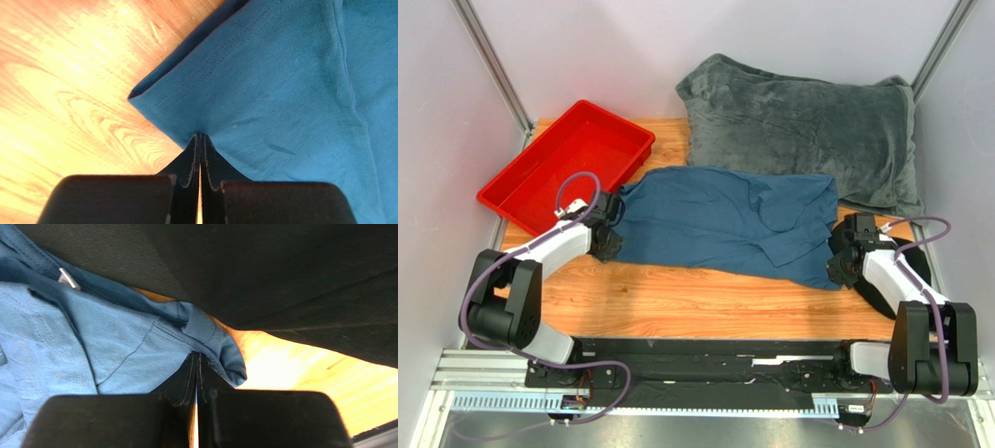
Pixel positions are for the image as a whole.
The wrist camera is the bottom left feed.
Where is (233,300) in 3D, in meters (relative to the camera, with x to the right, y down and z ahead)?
(0.023, -0.021, 0.126)

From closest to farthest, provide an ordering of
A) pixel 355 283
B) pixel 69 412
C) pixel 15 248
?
pixel 69 412 < pixel 355 283 < pixel 15 248

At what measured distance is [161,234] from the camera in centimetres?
10.8

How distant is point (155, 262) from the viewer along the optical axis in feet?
0.390

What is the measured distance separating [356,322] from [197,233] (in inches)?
3.86

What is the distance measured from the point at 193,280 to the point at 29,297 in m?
0.106

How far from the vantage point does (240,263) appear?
0.112 metres

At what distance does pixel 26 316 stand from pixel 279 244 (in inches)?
6.57

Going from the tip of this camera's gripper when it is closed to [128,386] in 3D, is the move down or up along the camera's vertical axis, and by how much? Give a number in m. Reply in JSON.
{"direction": "down", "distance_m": 0.027}

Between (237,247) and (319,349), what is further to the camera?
(319,349)

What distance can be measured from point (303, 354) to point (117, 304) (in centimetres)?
13.3

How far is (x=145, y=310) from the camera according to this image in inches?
5.47

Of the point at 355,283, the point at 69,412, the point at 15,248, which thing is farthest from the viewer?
the point at 15,248

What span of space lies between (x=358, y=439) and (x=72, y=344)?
24.8cm

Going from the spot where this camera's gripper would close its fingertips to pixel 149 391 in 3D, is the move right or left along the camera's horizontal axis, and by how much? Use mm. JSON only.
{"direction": "left", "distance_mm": 40}

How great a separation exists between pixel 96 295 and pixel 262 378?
0.136 meters

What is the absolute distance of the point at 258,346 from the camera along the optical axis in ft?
0.466

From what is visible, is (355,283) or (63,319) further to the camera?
(63,319)

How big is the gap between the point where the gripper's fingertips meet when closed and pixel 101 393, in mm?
96

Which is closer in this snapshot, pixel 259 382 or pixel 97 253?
pixel 97 253

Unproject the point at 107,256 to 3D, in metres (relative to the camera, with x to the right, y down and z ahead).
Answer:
(-0.054, -0.047, 0.121)

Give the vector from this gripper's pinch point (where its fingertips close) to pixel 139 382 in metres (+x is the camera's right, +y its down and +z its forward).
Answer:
(-0.047, 0.023, 0.019)

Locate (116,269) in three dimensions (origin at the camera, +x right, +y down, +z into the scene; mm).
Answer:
(-51, -41, 126)

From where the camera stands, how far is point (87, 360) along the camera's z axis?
0.160 meters

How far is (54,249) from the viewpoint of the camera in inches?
4.93

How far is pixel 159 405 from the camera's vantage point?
3.5 centimetres

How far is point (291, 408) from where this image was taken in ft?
0.106
